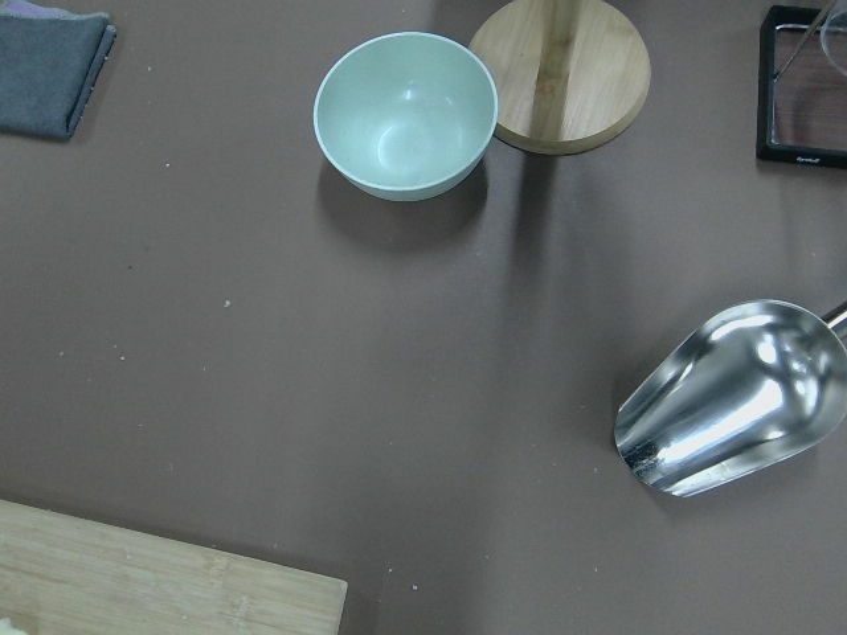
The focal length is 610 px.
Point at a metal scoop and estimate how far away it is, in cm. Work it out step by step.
Position in the image: (751, 390)
Endpoints: (709, 319), (767, 465)
Size in the image = √((767 − 709)² + (465 − 319)²) = 157 px
Real size ≈ 9.6 cm
Distance from the camera = focal length × real size / size in the image = 610 × 9.6 / 157 = 37.3 cm
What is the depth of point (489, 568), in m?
0.399
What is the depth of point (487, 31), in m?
0.510
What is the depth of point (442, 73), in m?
0.474
